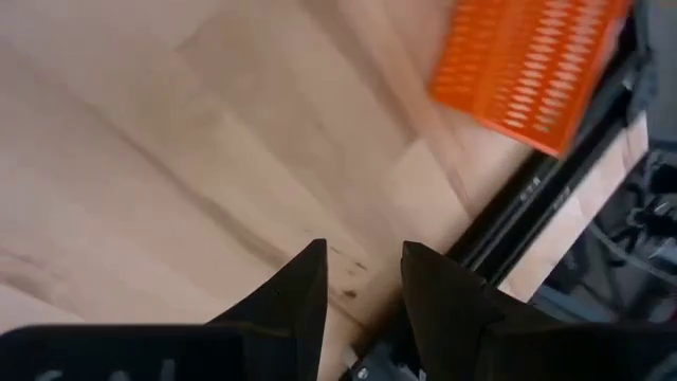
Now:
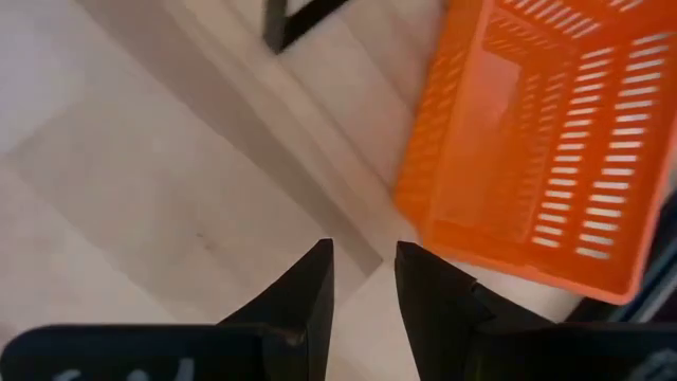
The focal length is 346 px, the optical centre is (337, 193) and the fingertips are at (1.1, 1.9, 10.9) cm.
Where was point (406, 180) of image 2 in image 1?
[448, 78]
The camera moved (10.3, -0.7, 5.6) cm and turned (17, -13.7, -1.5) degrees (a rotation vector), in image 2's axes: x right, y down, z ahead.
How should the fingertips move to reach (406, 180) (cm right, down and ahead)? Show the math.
In image 1: (448, 78)
Lens distortion: small
Without the rotation = (448, 78) rotated by (-17, 13.7, 1.5) degrees = (542, 183)
Shift in x = 542 − 406 = 136 px
Pixels from centre = 542 − 337 = 205 px
Depth = (focal length × move right − pixels from centre × move ahead) / shift = (346 × 10.3 − 205 × 5.6) / 136 = (3563.8 − 1148) / 136 = 2415.8 / 136 = 17.8 cm
Right of the camera = (x − centre x) × depth / focal length = (406 − 337) × 17.8 / 346 = 3.5 cm
Down from the camera = (y − centre y) × depth / focal length = (180 − 193) × 17.8 / 346 = -0.7 cm
From the fingertips = (right, down, depth) − fingertips = (3.5, -0.7, 17.8) − (1.1, 1.9, 10.9) = (2.4, -2.6, 6.9) cm
If I closed now, would that point be between the fingertips? no
